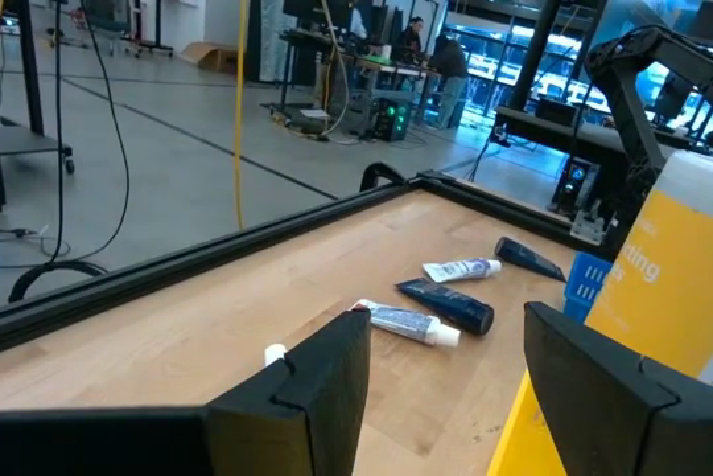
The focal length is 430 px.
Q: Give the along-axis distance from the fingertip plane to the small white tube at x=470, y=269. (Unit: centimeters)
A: 37.0 cm
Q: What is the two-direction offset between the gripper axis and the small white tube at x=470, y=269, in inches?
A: right by 2.6 in and down by 5.8 in
